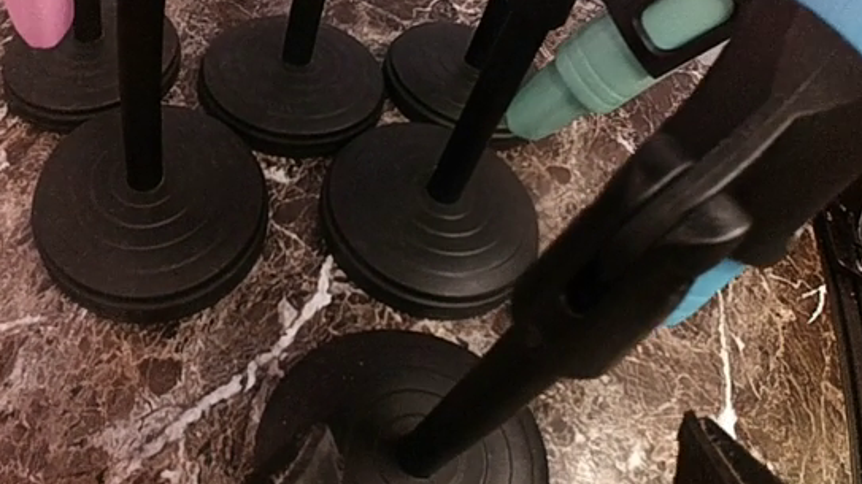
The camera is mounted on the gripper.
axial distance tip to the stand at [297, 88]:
203 millimeters
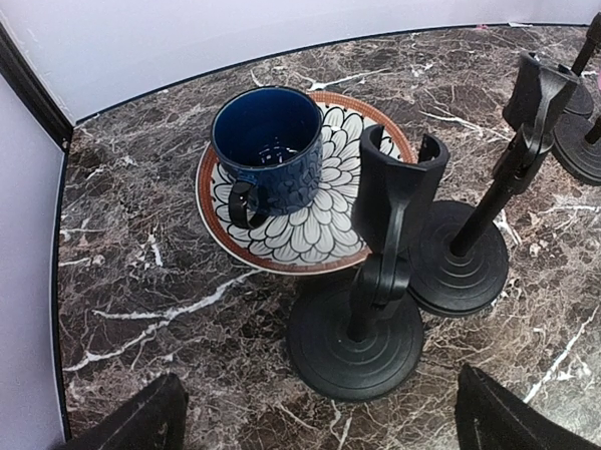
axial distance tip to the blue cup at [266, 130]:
249 millimeters
